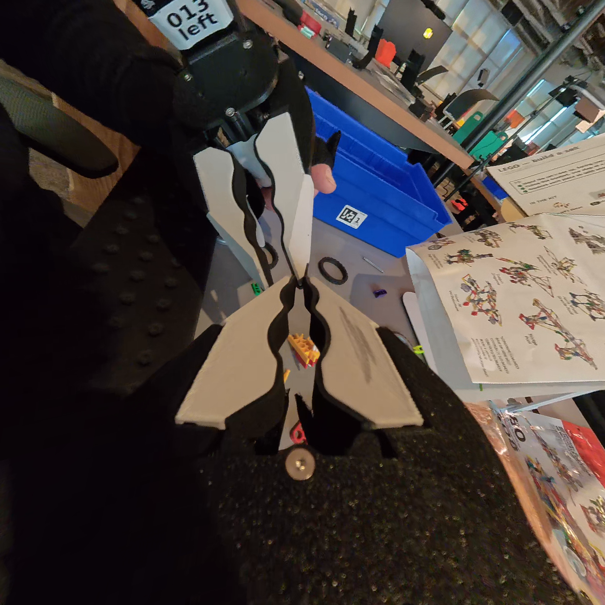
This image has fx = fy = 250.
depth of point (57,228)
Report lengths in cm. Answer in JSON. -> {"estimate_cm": 20.1}
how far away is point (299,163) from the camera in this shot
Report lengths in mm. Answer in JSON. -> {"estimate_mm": 146}
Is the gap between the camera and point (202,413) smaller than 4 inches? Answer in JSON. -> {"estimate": true}
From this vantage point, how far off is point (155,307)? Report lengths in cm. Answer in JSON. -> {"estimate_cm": 18.8}
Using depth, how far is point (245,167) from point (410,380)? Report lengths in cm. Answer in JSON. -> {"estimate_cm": 18.1}
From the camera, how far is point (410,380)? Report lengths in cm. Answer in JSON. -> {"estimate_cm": 7.4}
